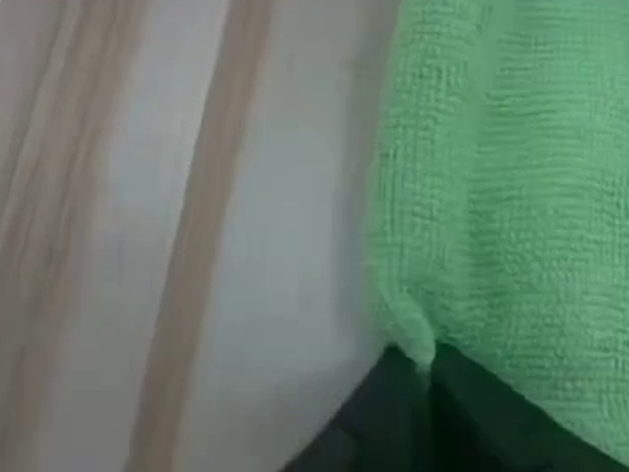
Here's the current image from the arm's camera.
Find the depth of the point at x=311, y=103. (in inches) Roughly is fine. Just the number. 5
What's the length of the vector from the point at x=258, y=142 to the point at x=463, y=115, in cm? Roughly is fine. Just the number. 4
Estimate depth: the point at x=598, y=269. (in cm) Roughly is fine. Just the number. 11
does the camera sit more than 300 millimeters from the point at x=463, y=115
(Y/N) N.
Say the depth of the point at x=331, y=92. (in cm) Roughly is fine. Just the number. 12
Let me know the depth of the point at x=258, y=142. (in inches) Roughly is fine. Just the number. 5
